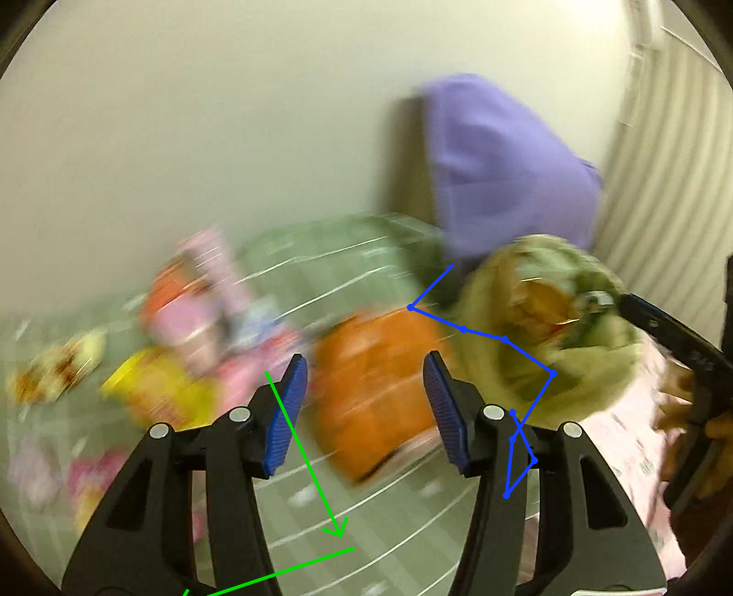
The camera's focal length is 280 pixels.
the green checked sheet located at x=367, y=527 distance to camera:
146 millimetres
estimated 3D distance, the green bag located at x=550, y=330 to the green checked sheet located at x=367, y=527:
215 millimetres
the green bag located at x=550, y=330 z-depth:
207 millimetres
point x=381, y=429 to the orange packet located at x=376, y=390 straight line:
31 millimetres
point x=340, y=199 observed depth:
339 millimetres
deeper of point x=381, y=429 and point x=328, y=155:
point x=328, y=155
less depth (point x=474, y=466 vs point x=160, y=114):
point x=474, y=466
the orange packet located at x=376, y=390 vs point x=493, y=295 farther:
point x=493, y=295
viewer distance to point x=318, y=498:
167 millimetres
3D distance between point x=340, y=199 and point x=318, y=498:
320 millimetres
